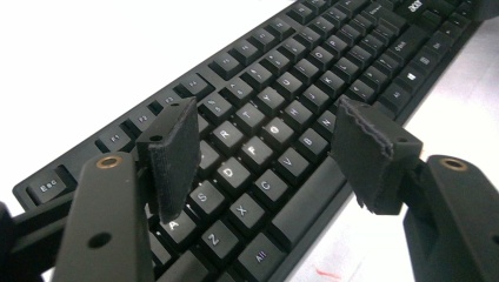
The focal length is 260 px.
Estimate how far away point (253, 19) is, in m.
0.232
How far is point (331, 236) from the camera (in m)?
0.144
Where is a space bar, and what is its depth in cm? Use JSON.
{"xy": [300, 212], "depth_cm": 13.2}
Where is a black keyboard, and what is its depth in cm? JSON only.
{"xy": [363, 49], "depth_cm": 19.0}
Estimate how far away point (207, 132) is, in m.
0.150
